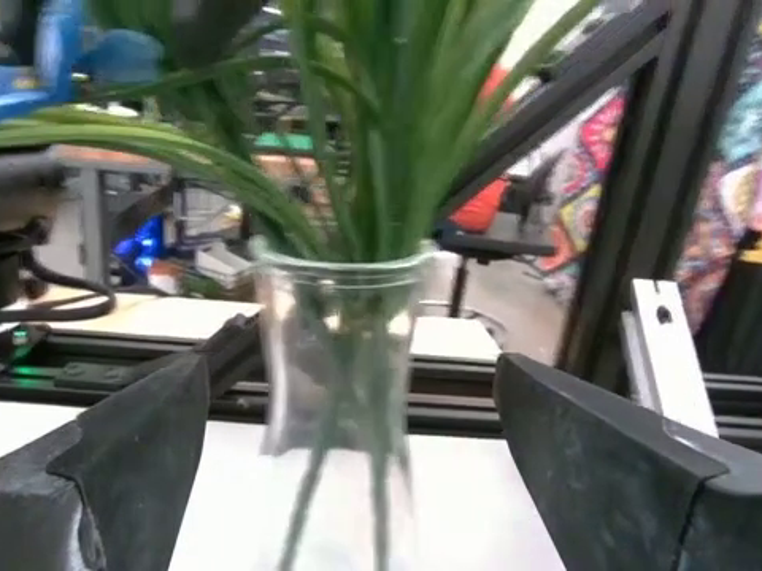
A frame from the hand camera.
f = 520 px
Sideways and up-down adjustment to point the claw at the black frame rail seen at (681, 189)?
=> right: 16.1 centimeters; up: 1.9 centimeters
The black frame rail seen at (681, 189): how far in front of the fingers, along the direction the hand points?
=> 13.9 centimeters
